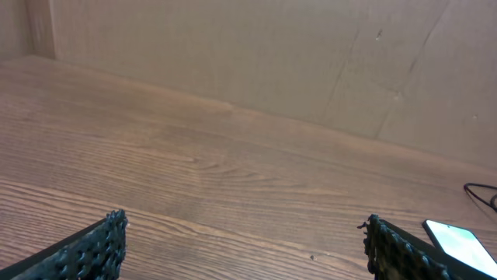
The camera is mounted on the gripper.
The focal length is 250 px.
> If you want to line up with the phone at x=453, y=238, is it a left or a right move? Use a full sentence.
Aligning the TCP with the phone at x=453, y=238 requires a shift to the right.
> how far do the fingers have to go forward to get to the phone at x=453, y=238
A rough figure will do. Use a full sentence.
Along where the gripper points, the separation between its tips and the phone at x=453, y=238 is 7 in.
